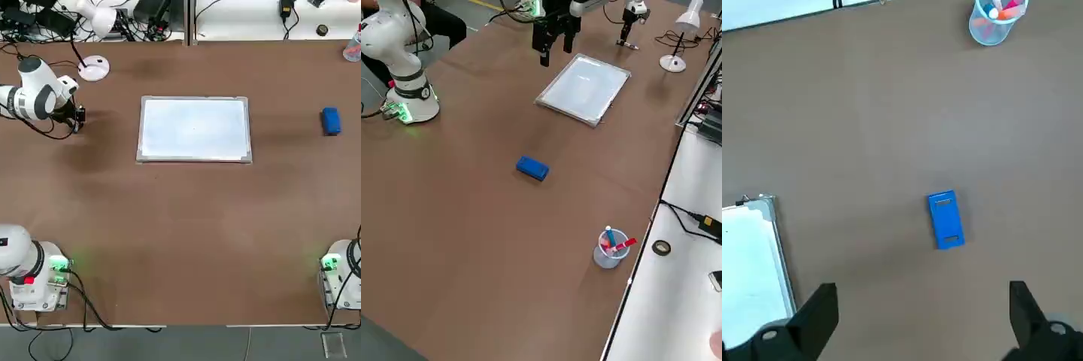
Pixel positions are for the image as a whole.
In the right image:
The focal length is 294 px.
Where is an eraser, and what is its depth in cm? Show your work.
Pixel: (946, 219)
Edges: (940, 192), (951, 248)
Apparent size = √((951 − 940)² + (248 − 192)²) = 57 px
Physical size ≈ 10.9 cm
Distance from the camera = focal length × physical size / apparent size = 294 × 10.9 / 57 = 56.2 cm
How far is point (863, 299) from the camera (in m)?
0.593
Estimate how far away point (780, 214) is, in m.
0.580
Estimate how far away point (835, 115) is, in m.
0.574
